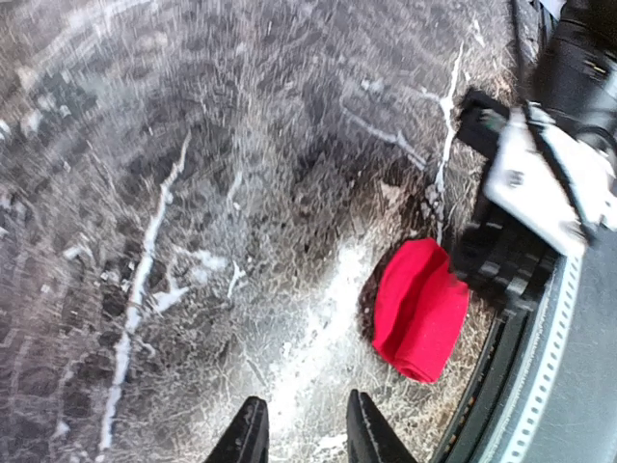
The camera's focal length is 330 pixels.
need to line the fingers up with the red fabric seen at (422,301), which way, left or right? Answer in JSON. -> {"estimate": "right"}
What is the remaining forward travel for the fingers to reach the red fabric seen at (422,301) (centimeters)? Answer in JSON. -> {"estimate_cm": 8.6}
